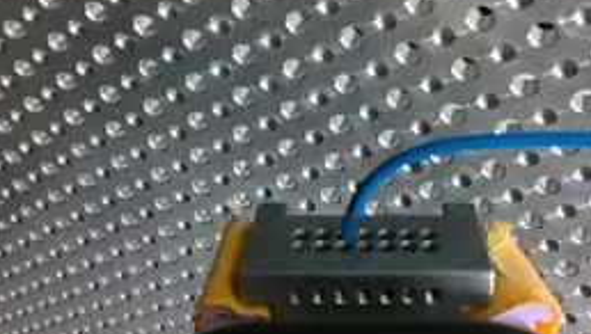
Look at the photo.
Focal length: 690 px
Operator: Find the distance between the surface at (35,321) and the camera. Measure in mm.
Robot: About 466 millimetres.
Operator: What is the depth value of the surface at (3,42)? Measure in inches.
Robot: About 12.0 inches.
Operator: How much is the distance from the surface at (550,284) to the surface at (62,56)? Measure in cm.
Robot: About 22.2 centimetres.
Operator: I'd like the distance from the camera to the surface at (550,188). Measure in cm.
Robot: About 25.0 centimetres.
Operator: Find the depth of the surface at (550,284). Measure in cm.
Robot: About 27.9 centimetres.
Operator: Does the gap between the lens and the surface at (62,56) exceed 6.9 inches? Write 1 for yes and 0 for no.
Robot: 1
